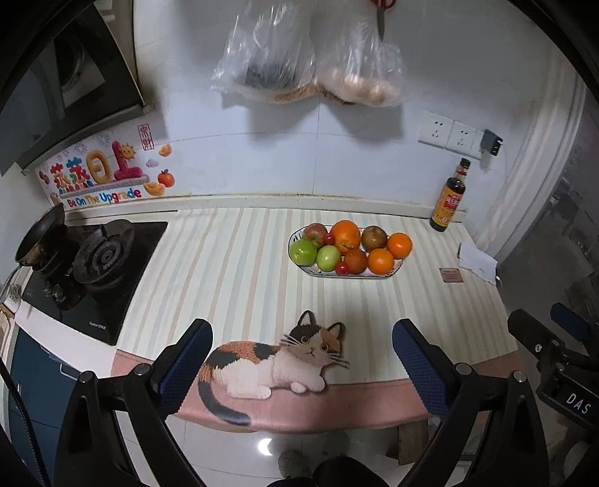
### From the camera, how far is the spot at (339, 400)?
Looks like 13.0 in.

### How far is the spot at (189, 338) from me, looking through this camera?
3.5 in or so.

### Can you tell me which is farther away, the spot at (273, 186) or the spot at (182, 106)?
The spot at (273, 186) is the more distant one.

